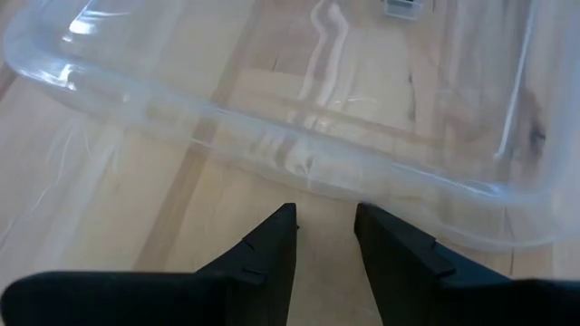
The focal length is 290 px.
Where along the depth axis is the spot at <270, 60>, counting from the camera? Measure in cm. 13.2
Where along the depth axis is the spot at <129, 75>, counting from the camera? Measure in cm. 13.4
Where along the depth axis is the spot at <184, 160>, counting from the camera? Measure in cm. 12.3
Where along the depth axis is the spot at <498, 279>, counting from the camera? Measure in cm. 5.5
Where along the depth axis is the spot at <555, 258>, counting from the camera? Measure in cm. 10.0
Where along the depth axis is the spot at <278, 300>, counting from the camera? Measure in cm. 7.1
